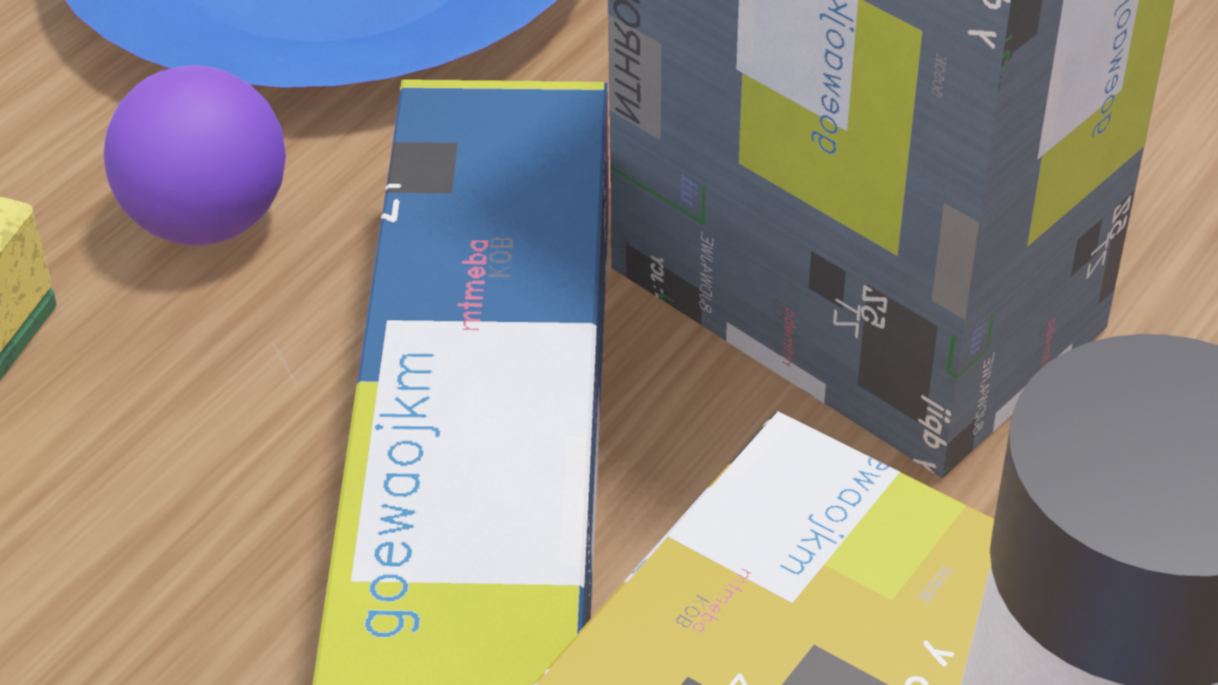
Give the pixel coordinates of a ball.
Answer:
[194,156]

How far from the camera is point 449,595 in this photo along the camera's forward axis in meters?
0.44

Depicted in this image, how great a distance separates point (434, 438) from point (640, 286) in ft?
0.34

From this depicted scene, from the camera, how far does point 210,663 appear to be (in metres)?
0.48

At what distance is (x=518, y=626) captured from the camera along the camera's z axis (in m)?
0.44

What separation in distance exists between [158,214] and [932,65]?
201mm

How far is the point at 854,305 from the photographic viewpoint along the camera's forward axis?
0.50 metres

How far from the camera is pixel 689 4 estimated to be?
19.06 inches

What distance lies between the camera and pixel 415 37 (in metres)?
0.61

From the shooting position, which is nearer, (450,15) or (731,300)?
(731,300)

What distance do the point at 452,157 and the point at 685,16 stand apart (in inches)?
2.91

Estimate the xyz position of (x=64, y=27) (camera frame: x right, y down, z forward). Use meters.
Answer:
(-0.151, -0.087, 0.633)

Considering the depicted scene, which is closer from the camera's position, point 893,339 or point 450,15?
point 893,339

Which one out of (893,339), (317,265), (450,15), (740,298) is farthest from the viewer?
(450,15)

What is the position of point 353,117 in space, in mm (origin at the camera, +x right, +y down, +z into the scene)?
(-68, -60, 604)

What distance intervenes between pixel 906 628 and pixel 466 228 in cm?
17.0

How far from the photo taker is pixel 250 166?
1.790 ft

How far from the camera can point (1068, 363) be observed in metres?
0.22
